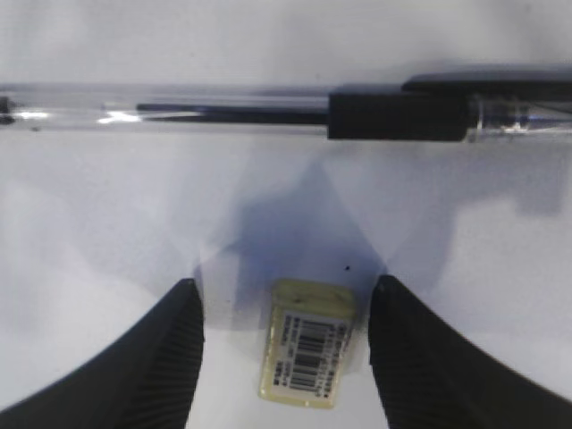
Q1. Ranked by vertical place in the image, with rank 1 nearest the top edge, which of the barcode label at (313, 340) or the pen at (438, 107) has the lower-numbered rank?
A1. the pen

Q2. If the barcode label at (313, 340) should be pushed away from the pen at (438, 107), do the fingers go on its right or left side in the camera image?
A2. right

Q3. Reading across the image the way English is read, which one comes earlier, the pen at (438, 107) or the barcode label at (313, 340)?
A3. the barcode label

Q4. If you read the image row by row starting at the top edge, which of the pen at (438, 107) or the barcode label at (313, 340) comes up first?
A4. the pen

